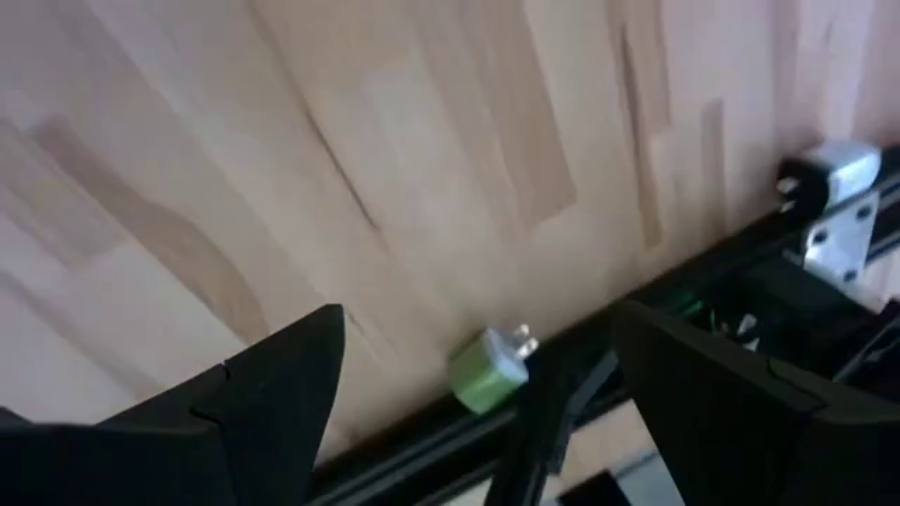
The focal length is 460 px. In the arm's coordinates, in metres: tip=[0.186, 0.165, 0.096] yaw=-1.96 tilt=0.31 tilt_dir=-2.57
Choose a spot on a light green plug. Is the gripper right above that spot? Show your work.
Light green plug: at (490, 364)
Spot straight below the gripper: (409, 169)
Offset right in the picture ~ 0.034 m
Offset up in the picture ~ -0.105 m
Picture right, in the arm's axes = (cos(yaw), sin(yaw)) = (cos(-1.96), sin(-1.96)) = (-0.379, -0.925)
Picture up, in the arm's axes = (-sin(yaw), cos(yaw)) = (0.925, -0.379)
Move = offset right * picture right + offset up * picture up = 0.034 * (-0.379, -0.925) + (-0.105) * (0.925, -0.379) = (-0.110, 0.008) m
New position = tip + move = (0.186, 0.165) + (-0.110, 0.008) = (0.076, 0.173) m
Length of the move = sqrt((-0.110)**2 + 0.008**2) = 0.110 m
Lined up (within 0.02 m)? 0.110 >= 0.02, so no
